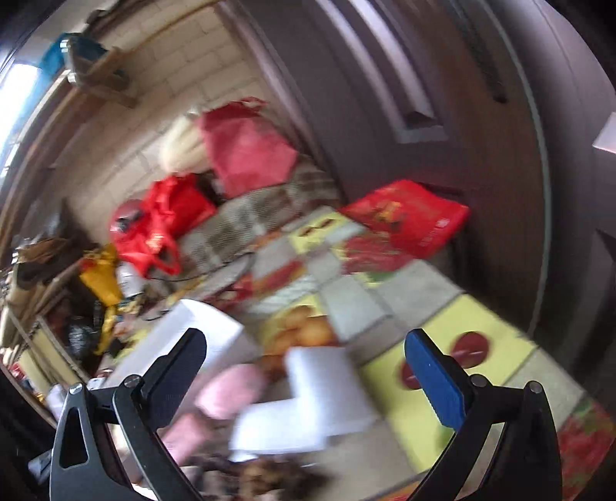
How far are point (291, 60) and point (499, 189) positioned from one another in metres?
0.654

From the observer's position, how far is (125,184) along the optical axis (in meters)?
0.858

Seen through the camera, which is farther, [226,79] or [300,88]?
[226,79]

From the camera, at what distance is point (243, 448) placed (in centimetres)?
15.5

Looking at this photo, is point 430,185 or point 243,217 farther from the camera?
point 243,217

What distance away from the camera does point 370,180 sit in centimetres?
71.2

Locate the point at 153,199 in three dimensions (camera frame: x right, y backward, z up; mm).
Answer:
(-530, -682, 214)

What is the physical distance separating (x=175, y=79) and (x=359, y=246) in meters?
1.124

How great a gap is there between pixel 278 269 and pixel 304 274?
81 millimetres

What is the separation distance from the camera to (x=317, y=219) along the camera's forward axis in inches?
22.18

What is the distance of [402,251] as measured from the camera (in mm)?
300

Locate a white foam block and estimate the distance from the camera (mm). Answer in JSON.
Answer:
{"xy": [312, 401], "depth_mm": 149}

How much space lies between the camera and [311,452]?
5.68 inches

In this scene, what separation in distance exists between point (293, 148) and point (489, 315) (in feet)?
2.044

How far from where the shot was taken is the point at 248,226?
720 mm

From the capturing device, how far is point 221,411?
183mm

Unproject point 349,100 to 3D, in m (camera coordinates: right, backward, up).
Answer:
(0.136, -0.602, 0.496)
